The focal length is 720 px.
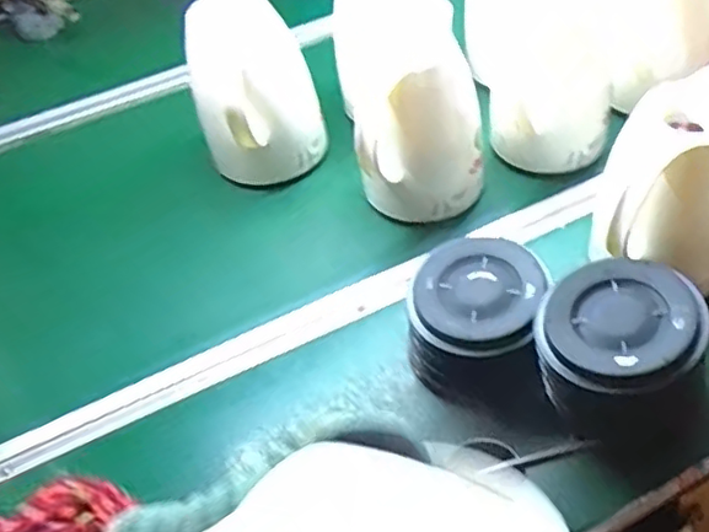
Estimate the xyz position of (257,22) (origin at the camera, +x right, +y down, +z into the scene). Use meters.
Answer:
(-0.101, -0.268, 0.861)

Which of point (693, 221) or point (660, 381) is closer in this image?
point (660, 381)

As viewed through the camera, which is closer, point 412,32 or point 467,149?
point 467,149

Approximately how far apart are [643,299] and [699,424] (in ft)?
0.512

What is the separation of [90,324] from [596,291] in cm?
77.2

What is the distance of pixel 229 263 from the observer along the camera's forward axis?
1.082 meters

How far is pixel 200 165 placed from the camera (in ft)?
3.423

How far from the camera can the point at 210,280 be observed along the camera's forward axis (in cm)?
108.1

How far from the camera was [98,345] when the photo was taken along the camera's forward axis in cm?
110.9

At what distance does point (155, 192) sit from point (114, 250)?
0.341 feet

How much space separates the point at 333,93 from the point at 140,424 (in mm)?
533

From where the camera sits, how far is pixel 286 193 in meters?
0.983

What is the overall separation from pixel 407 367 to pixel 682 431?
285 millimetres

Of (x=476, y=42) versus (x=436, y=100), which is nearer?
(x=436, y=100)

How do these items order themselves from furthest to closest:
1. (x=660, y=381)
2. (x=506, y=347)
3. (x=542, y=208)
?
(x=542, y=208)
(x=506, y=347)
(x=660, y=381)

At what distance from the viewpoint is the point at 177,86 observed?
3.643 ft

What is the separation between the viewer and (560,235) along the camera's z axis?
860mm

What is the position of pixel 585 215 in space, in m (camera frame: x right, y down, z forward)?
(0.282, -0.061, 0.856)

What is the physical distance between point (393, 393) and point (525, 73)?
1.668 ft

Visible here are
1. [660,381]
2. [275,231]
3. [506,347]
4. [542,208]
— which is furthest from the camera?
[275,231]

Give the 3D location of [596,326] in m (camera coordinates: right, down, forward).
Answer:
(0.212, 0.052, 0.605)

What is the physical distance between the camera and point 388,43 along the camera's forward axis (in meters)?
0.948

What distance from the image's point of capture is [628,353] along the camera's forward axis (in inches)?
22.85
